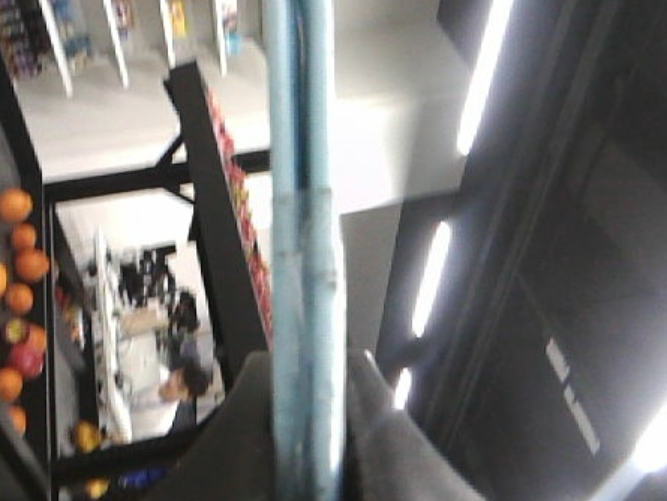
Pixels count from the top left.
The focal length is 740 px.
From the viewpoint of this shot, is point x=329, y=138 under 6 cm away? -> No
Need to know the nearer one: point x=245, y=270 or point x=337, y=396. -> point x=337, y=396
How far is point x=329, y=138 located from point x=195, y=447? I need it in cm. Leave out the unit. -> 4
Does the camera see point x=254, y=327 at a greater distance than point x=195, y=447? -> Yes
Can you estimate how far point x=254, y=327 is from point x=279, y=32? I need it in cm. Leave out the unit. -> 174
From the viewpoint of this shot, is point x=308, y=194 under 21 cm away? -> Yes
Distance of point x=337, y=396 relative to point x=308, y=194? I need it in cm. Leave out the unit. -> 3
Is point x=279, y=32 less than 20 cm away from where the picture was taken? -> Yes
